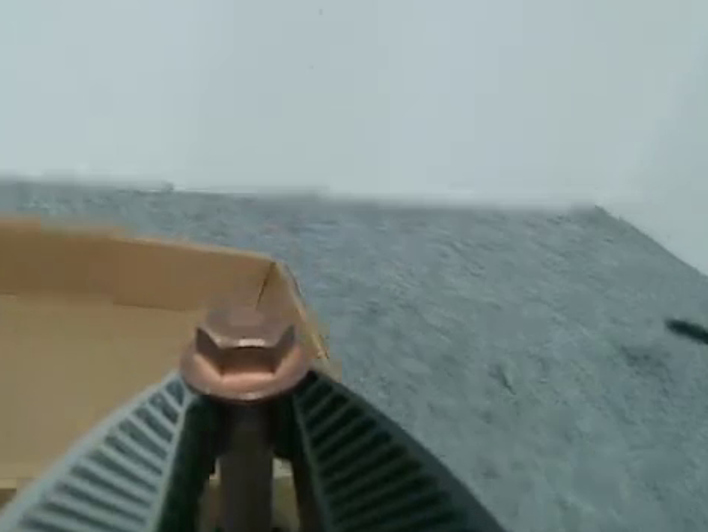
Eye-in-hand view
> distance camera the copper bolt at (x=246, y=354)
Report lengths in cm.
Its depth is about 11.1 centimeters.
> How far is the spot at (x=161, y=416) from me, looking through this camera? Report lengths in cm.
Depth: 10.2 centimeters.
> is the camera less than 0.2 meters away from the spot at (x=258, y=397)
Yes.
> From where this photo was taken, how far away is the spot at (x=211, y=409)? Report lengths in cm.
Estimated at 11.2 centimeters.
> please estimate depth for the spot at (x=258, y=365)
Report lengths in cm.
Somewhere near 11.3 centimeters.
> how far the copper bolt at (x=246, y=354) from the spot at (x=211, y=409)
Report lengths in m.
I'd say 0.011 meters.
